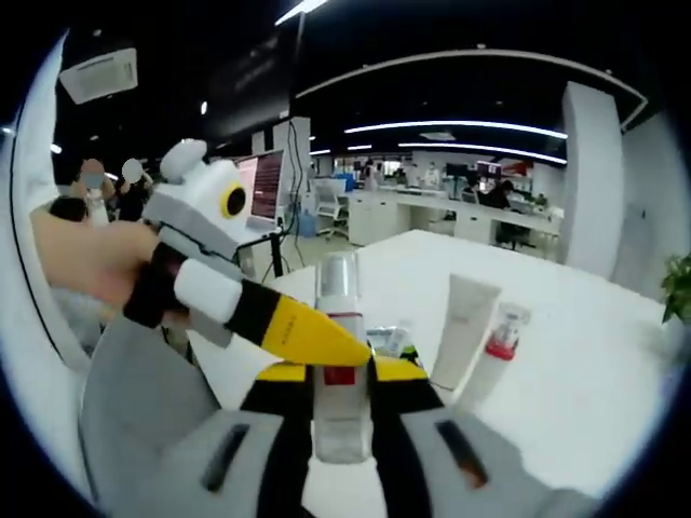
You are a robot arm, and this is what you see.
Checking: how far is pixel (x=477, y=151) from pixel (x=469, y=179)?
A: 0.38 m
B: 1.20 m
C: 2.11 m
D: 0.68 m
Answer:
B
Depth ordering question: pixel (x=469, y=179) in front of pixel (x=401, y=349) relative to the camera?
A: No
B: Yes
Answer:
A
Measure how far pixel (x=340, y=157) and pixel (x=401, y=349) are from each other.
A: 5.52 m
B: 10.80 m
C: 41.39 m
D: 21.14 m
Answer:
A
